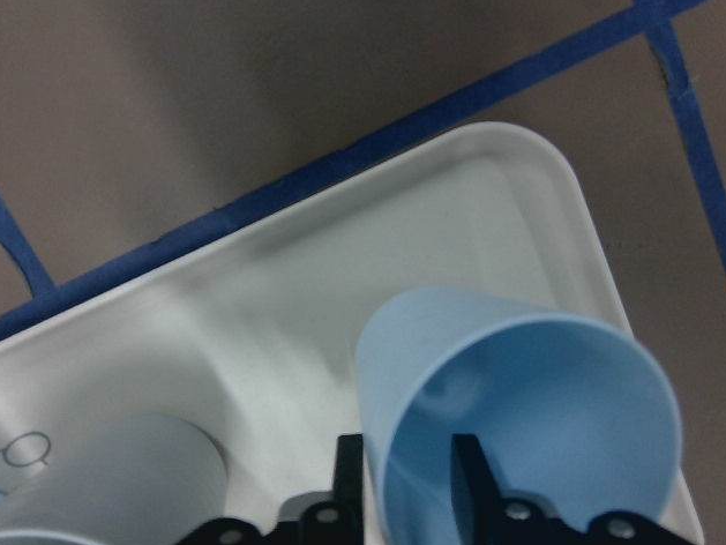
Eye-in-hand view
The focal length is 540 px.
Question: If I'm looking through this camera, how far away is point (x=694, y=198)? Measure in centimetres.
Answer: 20.4

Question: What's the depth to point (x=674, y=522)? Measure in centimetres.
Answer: 22.6

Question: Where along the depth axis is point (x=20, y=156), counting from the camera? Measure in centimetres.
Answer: 18.6

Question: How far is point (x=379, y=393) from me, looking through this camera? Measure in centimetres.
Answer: 14.6

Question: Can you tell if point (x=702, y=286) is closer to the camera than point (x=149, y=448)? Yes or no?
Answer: No

